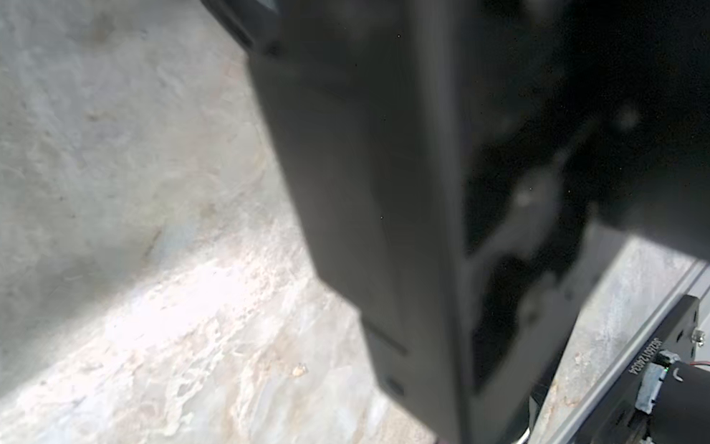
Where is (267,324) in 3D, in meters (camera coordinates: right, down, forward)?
(-0.029, 0.031, 0.153)

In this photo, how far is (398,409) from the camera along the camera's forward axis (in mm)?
208

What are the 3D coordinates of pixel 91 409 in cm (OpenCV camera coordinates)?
(-6.9, 4.5, 12.0)

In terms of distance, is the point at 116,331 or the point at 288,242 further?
the point at 288,242

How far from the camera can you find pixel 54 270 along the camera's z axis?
10.8 centimetres

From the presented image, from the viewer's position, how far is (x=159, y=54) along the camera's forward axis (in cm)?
11.6

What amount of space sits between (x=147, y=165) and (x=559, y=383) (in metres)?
0.281

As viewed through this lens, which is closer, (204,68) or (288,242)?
(204,68)

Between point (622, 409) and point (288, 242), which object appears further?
point (622, 409)

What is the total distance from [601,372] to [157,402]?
0.317 m

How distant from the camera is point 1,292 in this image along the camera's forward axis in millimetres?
101

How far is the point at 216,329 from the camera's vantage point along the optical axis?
5.55 inches

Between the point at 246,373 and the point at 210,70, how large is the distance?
0.087 meters

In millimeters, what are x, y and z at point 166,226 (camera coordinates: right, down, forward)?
(-51, 1, 125)

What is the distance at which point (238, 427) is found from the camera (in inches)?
5.99

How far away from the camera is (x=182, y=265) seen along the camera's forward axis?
0.426 feet

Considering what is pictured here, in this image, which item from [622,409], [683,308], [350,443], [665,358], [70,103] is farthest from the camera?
[683,308]

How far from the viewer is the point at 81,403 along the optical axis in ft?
0.387

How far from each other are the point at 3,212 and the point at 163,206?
3.6 centimetres

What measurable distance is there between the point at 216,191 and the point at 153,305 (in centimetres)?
3.4

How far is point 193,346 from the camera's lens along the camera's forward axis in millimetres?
136

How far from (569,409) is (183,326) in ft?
0.921

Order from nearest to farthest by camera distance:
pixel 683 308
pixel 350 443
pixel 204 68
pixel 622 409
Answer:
pixel 204 68 → pixel 350 443 → pixel 622 409 → pixel 683 308
